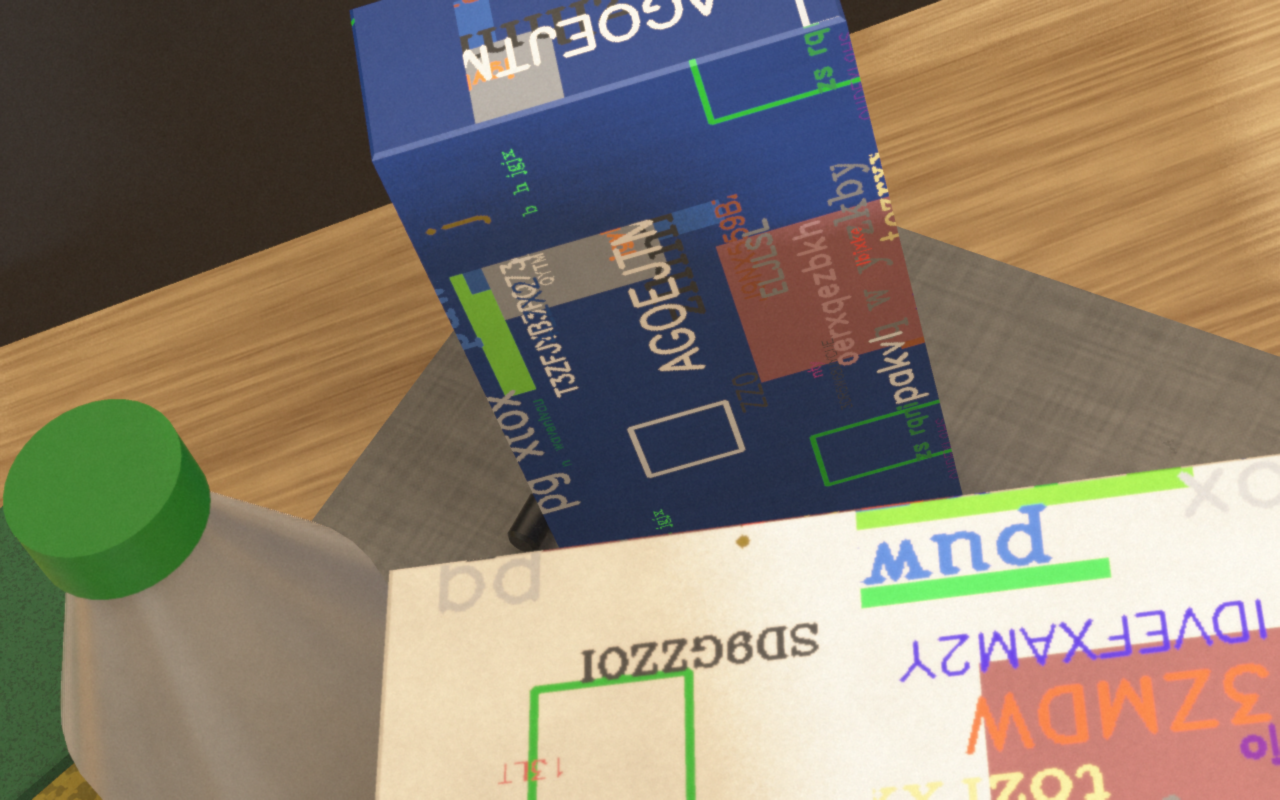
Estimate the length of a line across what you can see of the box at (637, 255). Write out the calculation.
Real size ≈ 8.8 cm
Endpoints: (441, 304), (888, 194)
Apparent size = √((888 − 441)² + (304 − 194)²) = 460 px
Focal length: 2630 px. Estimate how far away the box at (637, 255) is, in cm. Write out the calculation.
Depth = focal length × real size / apparent size = 2630 × 8.8 / 460 = 50.3 cm
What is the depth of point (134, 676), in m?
0.432
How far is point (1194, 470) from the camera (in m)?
0.325
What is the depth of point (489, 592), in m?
0.339
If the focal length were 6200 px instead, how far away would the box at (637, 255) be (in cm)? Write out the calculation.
Depth = focal length × real size / apparent size = 6200 × 8.8 / 460 = 118.6 cm
